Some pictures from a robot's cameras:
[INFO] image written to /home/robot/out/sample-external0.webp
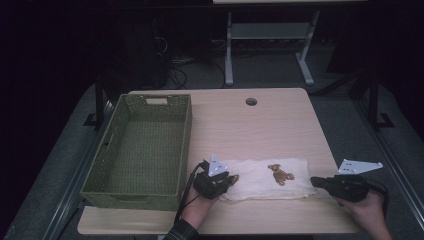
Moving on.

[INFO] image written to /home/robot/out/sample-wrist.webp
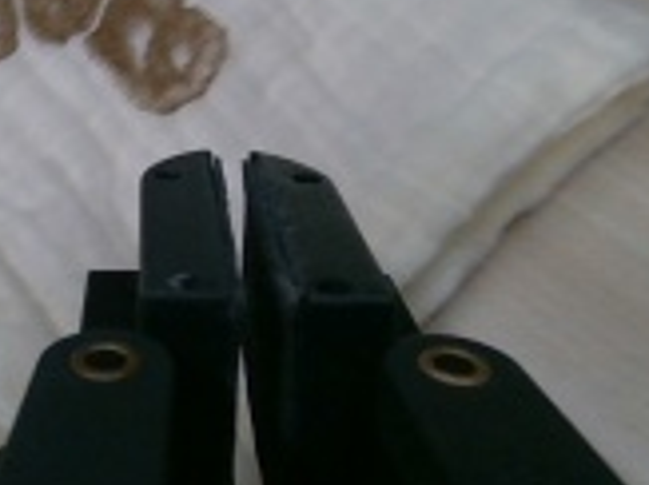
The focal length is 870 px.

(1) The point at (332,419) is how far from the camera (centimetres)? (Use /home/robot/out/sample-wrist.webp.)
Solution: Approximately 7.9 centimeters
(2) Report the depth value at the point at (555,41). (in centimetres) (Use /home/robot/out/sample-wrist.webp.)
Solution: Approximately 16.7 centimeters
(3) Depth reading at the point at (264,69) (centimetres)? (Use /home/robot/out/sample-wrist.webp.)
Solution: Approximately 16.4 centimeters
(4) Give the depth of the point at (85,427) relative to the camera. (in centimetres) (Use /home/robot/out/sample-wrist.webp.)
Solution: Approximately 6.3 centimeters
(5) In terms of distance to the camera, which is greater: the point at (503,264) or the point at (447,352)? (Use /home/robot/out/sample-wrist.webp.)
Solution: The point at (503,264)
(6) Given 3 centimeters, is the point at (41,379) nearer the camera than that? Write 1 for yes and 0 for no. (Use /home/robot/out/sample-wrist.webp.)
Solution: 0
